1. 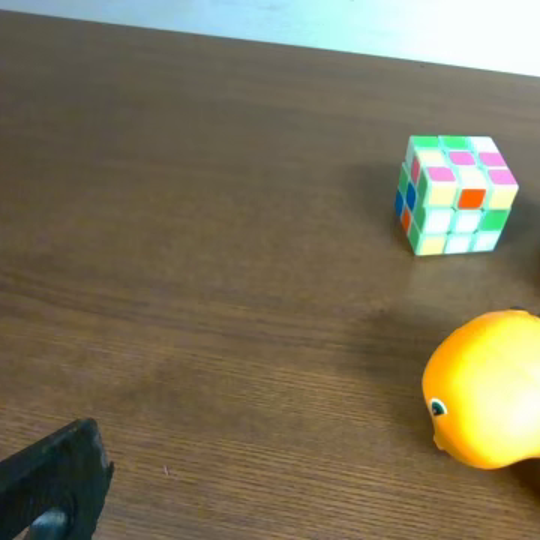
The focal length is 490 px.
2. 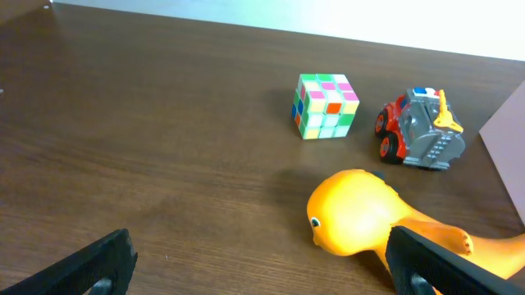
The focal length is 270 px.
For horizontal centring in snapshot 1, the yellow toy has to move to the left.
